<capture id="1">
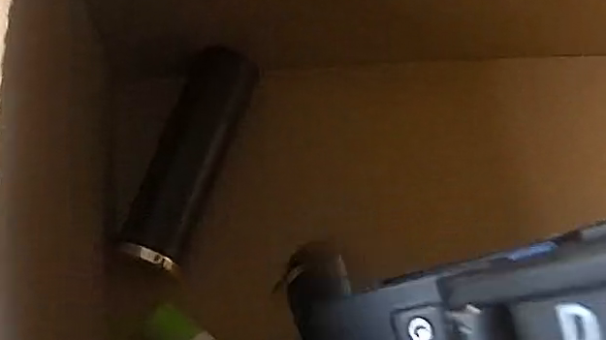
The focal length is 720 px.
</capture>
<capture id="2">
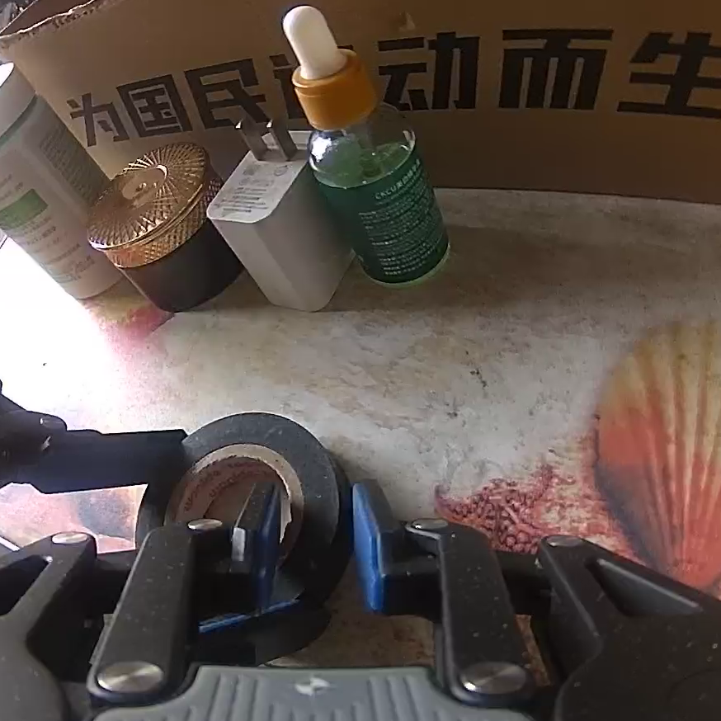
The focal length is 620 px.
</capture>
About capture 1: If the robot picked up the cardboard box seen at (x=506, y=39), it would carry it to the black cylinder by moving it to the left in the frame.
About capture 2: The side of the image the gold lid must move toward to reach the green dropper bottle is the right.
